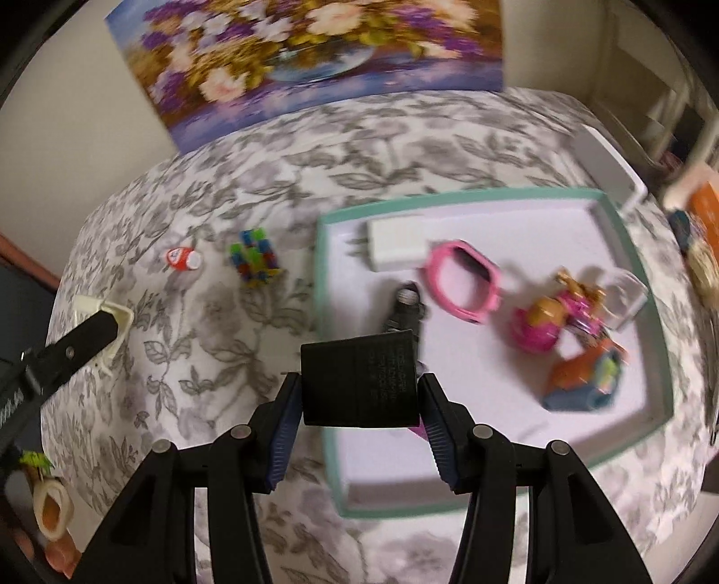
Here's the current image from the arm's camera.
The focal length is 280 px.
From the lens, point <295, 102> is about 33.5cm away.
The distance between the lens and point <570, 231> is 19.8cm.
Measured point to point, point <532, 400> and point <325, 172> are 29.6cm apart.
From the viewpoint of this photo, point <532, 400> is 16.4cm away.
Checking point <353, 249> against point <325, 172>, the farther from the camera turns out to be point <325, 172>.
